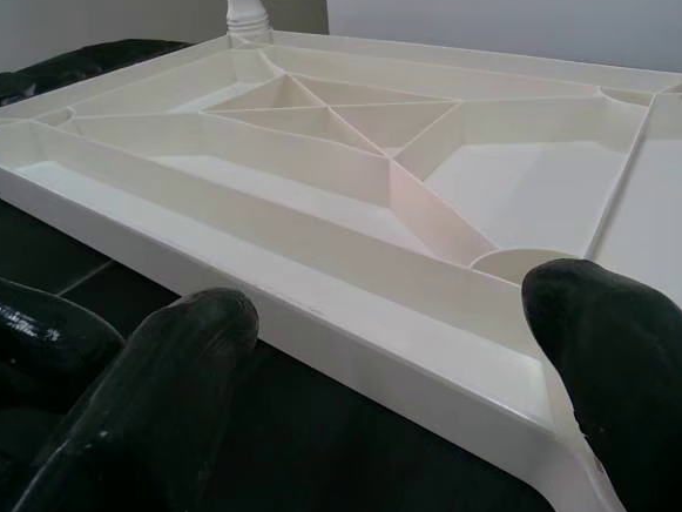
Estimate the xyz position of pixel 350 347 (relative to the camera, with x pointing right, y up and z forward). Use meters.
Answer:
(0.003, -0.027, 0.144)

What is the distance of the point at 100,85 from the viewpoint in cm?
33.9

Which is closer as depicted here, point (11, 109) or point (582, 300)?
point (582, 300)

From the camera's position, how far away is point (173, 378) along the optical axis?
66 mm

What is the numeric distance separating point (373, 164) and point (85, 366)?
0.511 ft

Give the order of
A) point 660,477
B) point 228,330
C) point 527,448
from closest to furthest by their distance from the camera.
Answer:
point 660,477
point 228,330
point 527,448

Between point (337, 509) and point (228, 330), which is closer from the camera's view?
point (228, 330)

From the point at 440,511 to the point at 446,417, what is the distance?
0.02 m

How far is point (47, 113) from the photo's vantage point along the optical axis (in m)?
0.30

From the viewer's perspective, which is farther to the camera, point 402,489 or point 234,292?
point 402,489

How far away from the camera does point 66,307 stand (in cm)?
9.8

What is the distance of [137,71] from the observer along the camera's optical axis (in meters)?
0.35

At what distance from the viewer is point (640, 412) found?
63 millimetres

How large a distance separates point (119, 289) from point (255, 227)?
0.07 m

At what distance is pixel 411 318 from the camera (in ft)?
0.48

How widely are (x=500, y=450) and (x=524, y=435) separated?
11mm

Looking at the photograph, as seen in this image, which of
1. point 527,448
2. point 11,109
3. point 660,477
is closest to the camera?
point 660,477

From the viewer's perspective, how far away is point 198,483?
0.226ft

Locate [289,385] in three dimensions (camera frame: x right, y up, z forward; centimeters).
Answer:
(-1.7, -4.3, 16.0)

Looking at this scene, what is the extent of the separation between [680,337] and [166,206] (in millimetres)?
199

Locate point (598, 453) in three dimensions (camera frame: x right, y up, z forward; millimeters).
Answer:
(40, -30, 73)

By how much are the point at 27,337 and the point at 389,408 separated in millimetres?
98

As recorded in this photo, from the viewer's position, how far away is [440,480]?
13.2 centimetres
